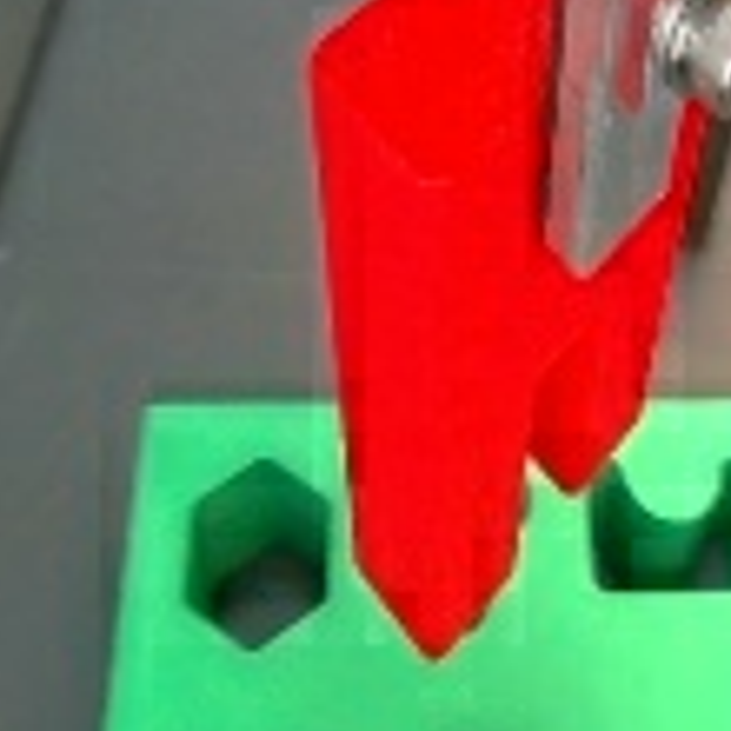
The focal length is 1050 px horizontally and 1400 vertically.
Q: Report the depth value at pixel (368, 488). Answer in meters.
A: I'd estimate 0.182 m.
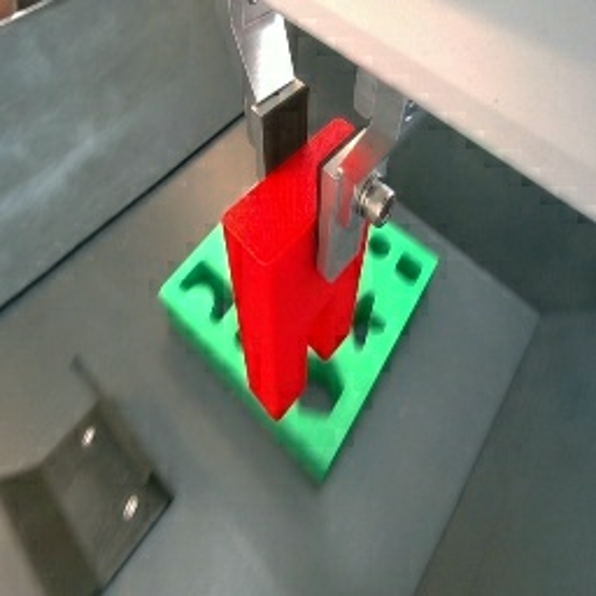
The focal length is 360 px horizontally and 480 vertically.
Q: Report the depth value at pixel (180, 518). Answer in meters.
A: I'd estimate 0.352 m.
